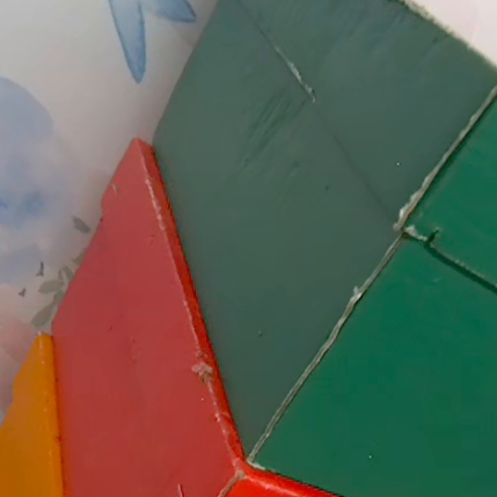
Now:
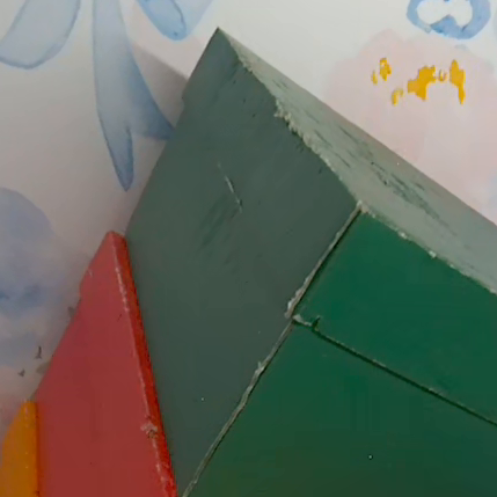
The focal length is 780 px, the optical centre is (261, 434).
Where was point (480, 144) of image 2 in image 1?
out of view
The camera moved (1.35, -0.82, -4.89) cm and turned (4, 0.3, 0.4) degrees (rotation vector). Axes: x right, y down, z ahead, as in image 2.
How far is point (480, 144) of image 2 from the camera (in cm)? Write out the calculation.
Same point in image 1: out of view, so can't triangulate
Estimated depth ≈ 57.4 cm
